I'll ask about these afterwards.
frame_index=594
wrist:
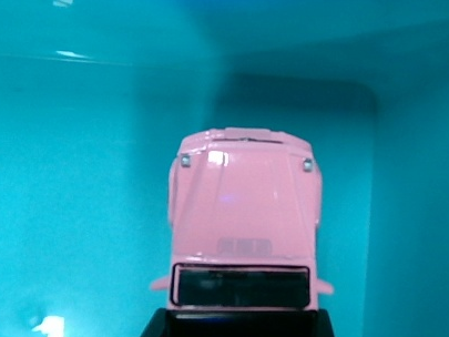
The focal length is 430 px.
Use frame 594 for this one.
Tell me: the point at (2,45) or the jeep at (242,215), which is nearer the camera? the jeep at (242,215)
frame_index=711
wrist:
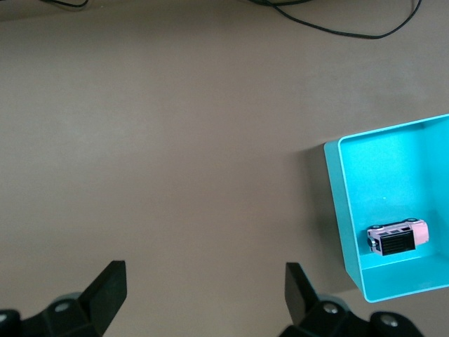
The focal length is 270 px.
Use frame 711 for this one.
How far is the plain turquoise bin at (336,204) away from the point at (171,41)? 49.6 centimetres
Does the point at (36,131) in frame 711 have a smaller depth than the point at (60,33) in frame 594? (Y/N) N
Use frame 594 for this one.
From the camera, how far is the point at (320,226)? 21.3 centimetres
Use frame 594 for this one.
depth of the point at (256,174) 13.8 centimetres
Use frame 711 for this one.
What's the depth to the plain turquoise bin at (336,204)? 59.1 centimetres
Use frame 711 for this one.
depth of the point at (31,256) 60.1 centimetres
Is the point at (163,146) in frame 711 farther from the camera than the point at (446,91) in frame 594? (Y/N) Y
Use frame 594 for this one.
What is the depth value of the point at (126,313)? 20.7 centimetres
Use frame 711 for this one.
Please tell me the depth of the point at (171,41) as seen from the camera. 56.8 centimetres
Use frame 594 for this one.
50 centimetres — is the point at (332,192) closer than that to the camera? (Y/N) Y
